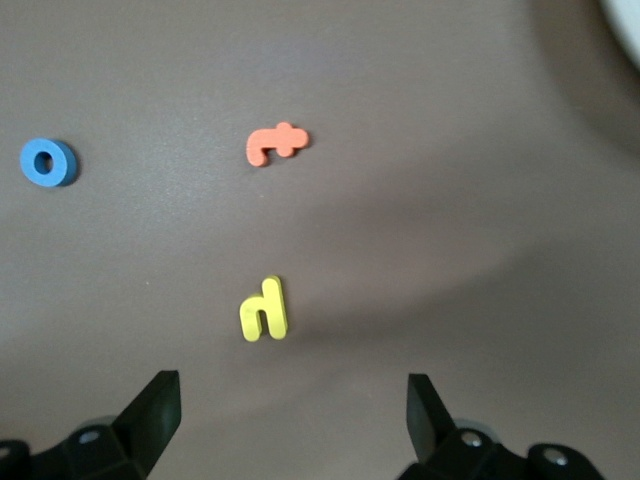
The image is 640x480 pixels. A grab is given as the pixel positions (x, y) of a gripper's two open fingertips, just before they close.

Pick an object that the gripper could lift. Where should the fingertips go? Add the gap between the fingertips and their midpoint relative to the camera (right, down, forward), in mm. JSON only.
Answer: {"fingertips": [[223, 310], [305, 301]], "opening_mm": 46, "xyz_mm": [-32, 35, 210]}

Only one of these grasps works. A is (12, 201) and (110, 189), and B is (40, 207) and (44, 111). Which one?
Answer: B

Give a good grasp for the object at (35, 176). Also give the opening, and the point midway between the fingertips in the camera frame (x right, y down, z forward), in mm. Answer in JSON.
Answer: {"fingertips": [[50, 119], [57, 204]], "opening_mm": 45, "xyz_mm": [-143, -42, 204]}

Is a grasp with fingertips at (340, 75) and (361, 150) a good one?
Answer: No

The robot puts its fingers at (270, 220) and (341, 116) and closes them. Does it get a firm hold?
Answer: No

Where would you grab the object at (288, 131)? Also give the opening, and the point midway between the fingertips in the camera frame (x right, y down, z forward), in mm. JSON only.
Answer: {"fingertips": [[269, 106], [288, 182]], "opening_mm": 38, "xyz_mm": [-22, -49, 195]}

